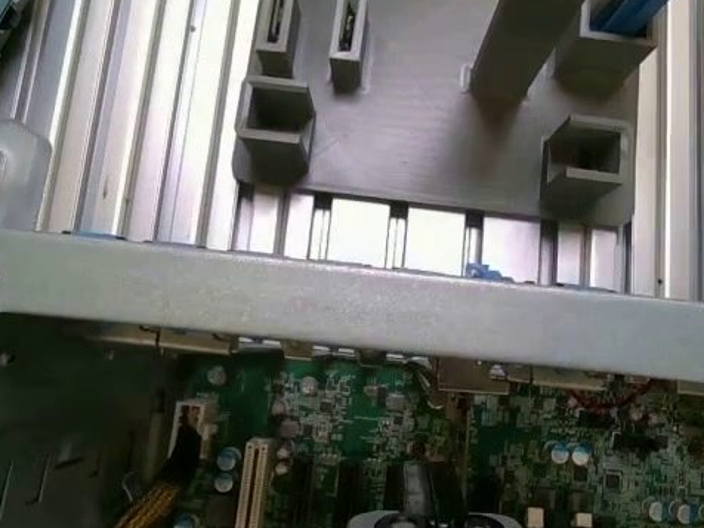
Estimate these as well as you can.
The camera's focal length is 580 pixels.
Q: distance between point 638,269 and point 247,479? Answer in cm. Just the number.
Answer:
21.7
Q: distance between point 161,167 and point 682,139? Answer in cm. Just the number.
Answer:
27.9
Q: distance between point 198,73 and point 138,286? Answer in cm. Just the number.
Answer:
22.5
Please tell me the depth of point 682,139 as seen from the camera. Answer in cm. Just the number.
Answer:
30.6
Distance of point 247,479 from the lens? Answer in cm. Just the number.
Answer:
25.0
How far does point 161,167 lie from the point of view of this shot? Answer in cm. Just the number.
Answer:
30.5
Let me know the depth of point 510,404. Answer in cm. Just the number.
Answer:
26.3
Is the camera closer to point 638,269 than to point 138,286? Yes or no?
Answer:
no
